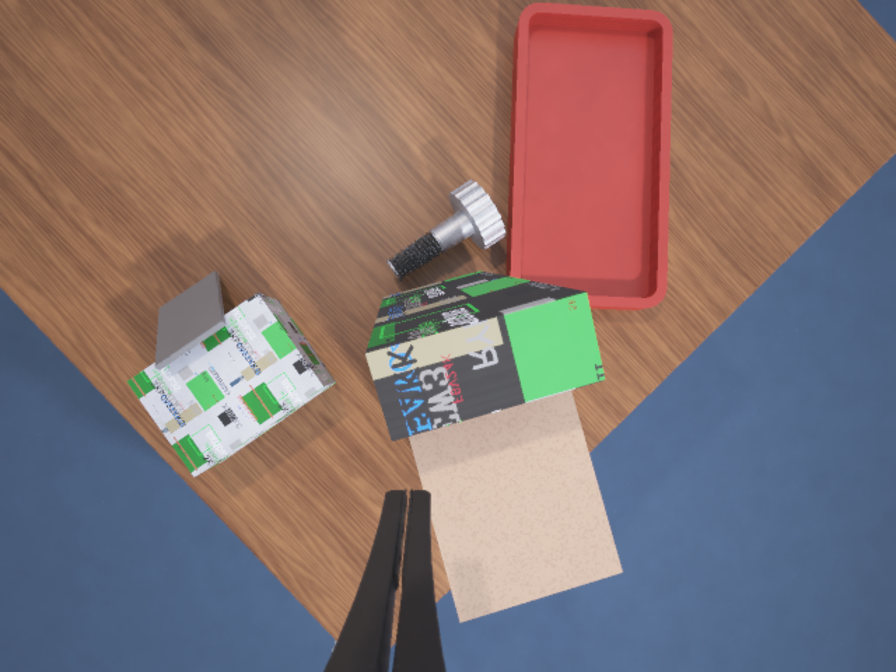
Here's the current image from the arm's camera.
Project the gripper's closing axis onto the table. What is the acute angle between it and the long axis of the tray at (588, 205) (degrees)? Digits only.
88
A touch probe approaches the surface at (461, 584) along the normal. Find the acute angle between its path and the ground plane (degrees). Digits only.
90
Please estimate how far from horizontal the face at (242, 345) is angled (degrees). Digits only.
0
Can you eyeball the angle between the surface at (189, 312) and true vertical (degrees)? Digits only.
40
